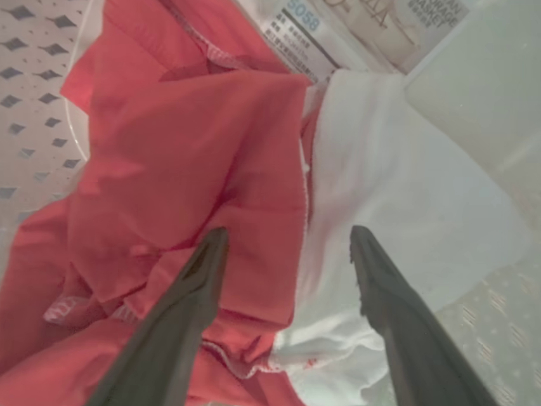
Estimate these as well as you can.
closer one? the spot at column 507, row 97 / the spot at column 498, row 318
Tell me briefly. The spot at column 507, row 97.
closer one? the spot at column 518, row 85 / the spot at column 538, row 304
Tell me briefly. The spot at column 518, row 85.
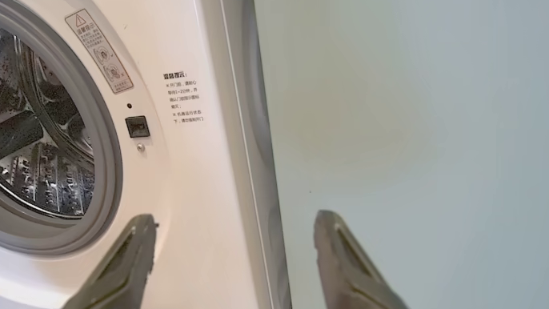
closer one? the spot at column 543, row 5 / the spot at column 98, row 135
Tell me briefly. The spot at column 543, row 5.
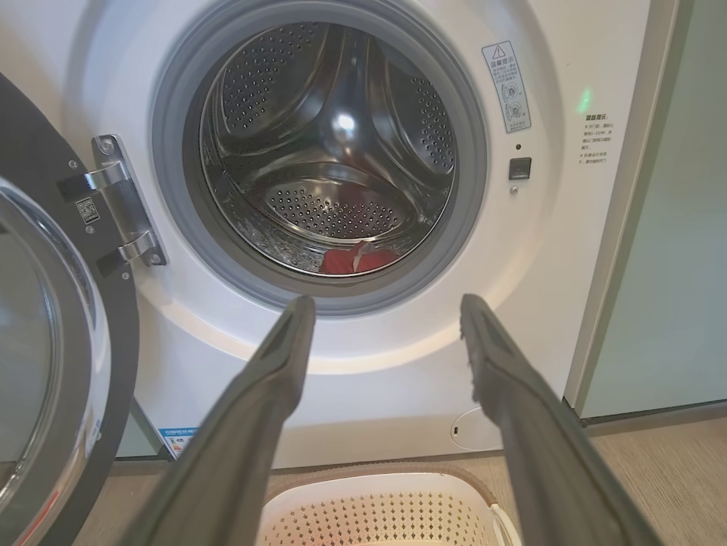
closer one? the spot at column 458, row 236 / the spot at column 716, row 389
Tell me briefly. The spot at column 458, row 236.
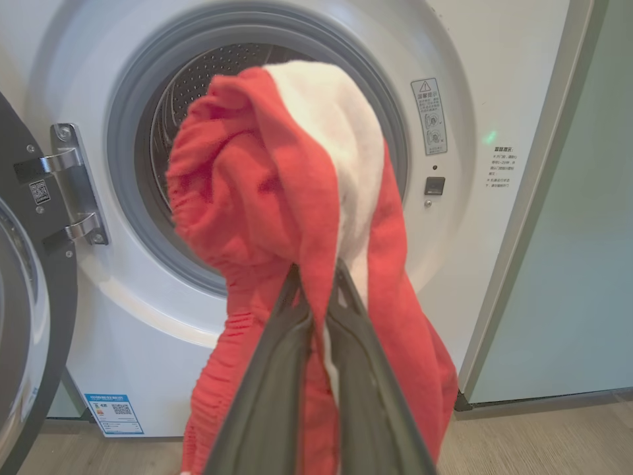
closer one? the spot at column 319, row 109 / the spot at column 579, row 78
Tell me briefly. The spot at column 319, row 109.
